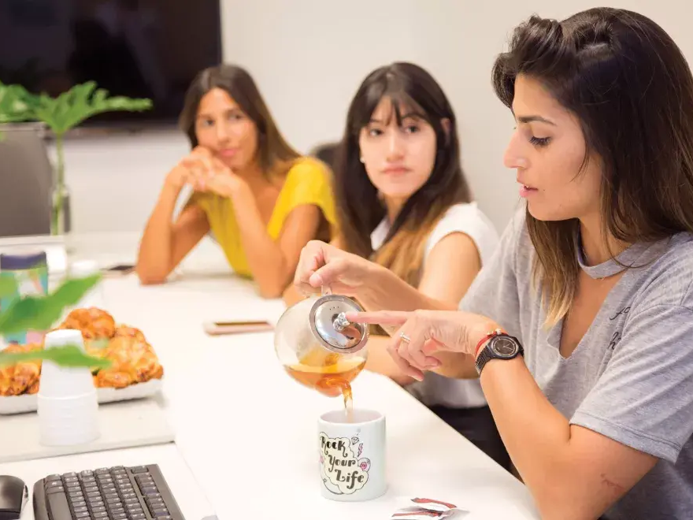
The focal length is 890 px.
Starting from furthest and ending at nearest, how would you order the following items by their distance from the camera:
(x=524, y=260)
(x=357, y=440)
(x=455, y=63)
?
(x=455, y=63) > (x=524, y=260) > (x=357, y=440)

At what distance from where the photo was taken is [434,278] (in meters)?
1.81

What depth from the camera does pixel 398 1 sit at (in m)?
3.94

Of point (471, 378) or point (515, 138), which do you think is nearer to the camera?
point (515, 138)

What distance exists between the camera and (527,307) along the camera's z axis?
1.41 m

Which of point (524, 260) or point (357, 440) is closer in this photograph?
point (357, 440)

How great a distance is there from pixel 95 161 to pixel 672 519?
3.07 m

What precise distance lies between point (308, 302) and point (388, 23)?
9.87ft

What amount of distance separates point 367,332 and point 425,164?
900mm

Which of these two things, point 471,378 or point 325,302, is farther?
point 471,378

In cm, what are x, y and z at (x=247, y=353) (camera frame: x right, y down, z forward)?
(-20, 19, 177)

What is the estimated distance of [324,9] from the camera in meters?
3.87

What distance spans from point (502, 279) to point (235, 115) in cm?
137

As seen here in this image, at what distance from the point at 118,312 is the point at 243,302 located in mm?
318

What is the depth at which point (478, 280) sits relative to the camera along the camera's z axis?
1506 millimetres

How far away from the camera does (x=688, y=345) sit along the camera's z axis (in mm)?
1019

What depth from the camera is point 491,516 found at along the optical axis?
1.03m

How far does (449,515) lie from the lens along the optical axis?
1023mm

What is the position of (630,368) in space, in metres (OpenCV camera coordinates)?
(0.33, 0.13, 1.03)

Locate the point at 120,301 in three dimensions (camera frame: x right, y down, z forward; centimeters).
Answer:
(-58, 11, 229)

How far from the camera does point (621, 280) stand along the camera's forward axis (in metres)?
1.17

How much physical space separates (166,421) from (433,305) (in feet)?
1.74

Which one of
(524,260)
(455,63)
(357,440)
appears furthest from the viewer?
(455,63)
